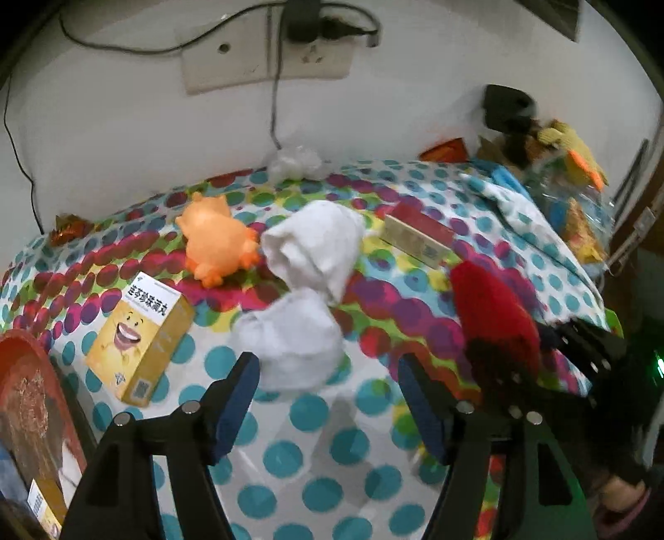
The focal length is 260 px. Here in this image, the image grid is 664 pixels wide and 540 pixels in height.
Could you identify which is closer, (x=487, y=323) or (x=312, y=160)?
(x=487, y=323)

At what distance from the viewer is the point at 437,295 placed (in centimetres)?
19.7

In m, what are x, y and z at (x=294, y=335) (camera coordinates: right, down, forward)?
(-0.017, 0.024, 0.126)

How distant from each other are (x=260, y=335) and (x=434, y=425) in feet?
0.31

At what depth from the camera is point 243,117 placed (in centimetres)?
21.8

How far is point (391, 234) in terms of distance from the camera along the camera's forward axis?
0.703 ft

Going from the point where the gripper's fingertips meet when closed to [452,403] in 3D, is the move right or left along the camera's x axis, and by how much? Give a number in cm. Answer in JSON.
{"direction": "right", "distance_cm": 4.3}

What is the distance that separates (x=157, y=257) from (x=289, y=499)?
0.22m

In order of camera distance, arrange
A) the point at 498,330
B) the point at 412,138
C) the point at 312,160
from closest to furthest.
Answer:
the point at 498,330, the point at 312,160, the point at 412,138

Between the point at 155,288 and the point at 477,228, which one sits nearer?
the point at 155,288

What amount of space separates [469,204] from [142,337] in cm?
35.8

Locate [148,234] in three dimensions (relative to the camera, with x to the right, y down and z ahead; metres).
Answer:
(-0.185, -0.054, 0.213)

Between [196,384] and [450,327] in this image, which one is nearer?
[196,384]

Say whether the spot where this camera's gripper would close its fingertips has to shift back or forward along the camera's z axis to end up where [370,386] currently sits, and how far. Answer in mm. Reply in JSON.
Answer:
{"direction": "forward", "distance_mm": 24}

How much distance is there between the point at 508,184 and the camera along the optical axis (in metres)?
0.29

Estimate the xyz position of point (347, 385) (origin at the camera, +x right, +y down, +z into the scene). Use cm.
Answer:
(1.2, 6.3, 15.5)

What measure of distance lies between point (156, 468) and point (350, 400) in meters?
0.14

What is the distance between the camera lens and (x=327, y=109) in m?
0.24

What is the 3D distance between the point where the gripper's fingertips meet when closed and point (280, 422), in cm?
5.6

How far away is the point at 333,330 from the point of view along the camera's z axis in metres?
0.13

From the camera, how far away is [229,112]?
207 millimetres

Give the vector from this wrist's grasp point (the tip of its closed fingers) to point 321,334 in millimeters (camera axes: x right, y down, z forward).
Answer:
(-3, -11, -5)

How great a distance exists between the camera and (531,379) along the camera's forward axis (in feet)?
0.36

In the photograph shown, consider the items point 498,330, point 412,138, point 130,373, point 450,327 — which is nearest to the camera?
point 130,373

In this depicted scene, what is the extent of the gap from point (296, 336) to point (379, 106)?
281 millimetres

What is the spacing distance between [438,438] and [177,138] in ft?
1.05

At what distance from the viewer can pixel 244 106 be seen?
0.21m
